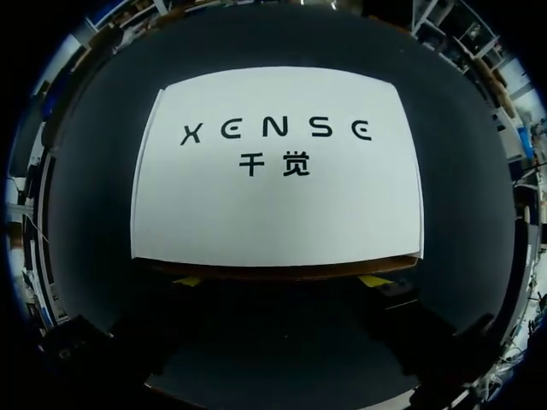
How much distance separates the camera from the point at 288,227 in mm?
94

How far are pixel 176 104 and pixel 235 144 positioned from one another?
2.74 inches

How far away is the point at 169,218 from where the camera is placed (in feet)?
0.31

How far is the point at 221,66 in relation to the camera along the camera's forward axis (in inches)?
5.97

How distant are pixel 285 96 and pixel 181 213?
0.10m

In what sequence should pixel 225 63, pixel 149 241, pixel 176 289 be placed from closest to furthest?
pixel 176 289 → pixel 149 241 → pixel 225 63

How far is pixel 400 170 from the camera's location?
0.10 meters

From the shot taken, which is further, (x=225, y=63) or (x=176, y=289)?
(x=225, y=63)

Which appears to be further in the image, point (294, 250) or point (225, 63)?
point (225, 63)

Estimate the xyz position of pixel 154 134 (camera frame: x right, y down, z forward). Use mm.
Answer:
(-96, -58, 102)

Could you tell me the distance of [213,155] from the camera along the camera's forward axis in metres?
0.10

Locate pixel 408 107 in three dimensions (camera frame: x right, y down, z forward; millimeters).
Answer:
(152, -125, 148)

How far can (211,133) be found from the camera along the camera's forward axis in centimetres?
10.0

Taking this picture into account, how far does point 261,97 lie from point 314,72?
48 mm

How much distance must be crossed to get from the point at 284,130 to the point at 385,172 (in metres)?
0.07

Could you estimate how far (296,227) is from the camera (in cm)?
9.4

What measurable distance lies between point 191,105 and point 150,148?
0.04 meters

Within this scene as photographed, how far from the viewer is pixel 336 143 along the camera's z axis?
3.88 inches

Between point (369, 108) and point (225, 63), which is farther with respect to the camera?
point (225, 63)

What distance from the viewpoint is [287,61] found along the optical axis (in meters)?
0.15

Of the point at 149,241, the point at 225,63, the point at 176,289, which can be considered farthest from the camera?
the point at 225,63

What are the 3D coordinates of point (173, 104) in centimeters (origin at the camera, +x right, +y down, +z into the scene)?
(-8.5, -8.4, 10.4)
